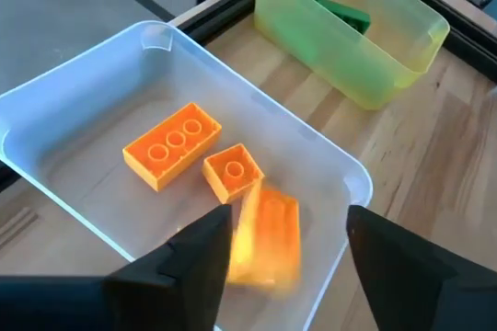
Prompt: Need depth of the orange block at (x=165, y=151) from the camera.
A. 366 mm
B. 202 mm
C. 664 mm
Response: B

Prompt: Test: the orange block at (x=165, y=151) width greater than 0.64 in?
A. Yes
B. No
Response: A

